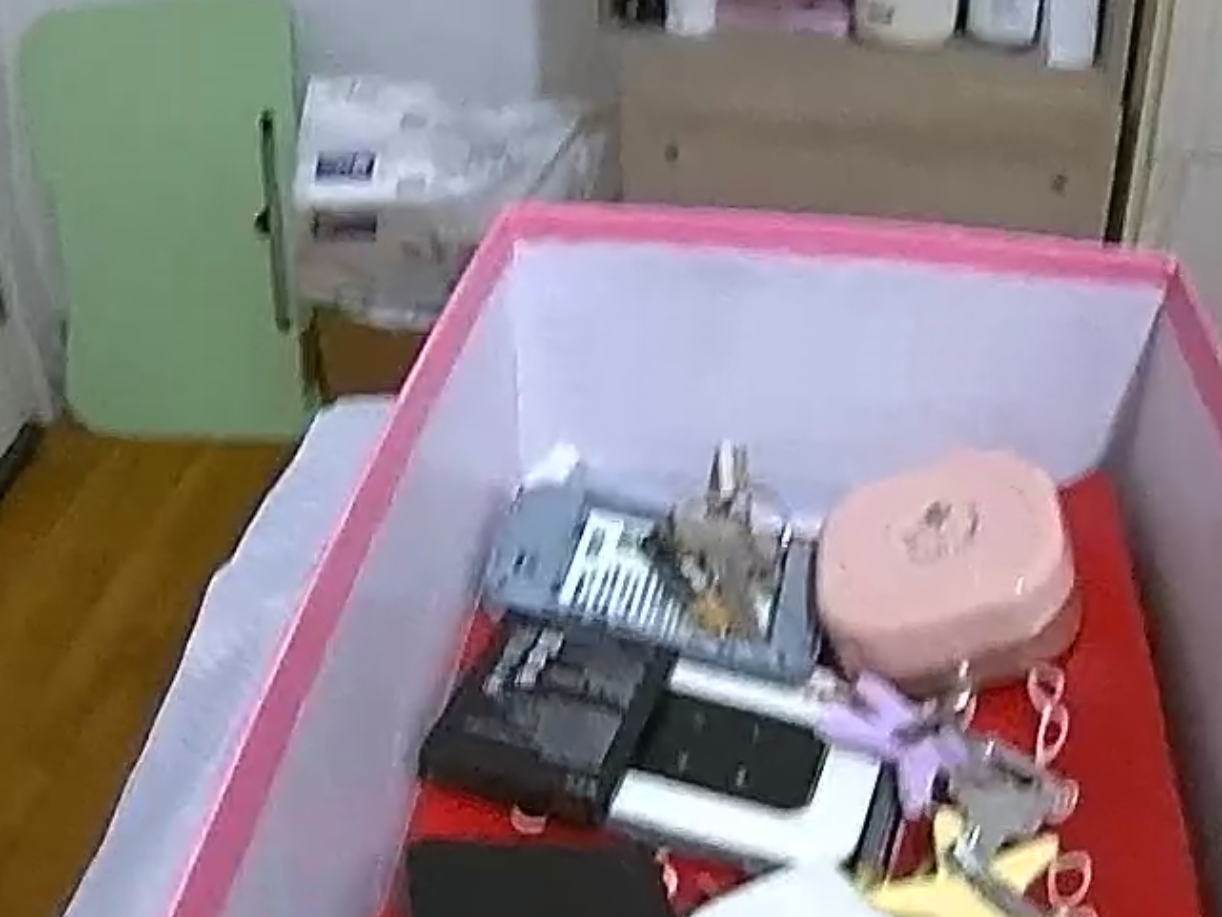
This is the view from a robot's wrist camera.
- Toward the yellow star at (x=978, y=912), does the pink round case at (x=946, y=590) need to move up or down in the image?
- down
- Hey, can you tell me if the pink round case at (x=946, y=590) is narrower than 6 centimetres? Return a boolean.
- false
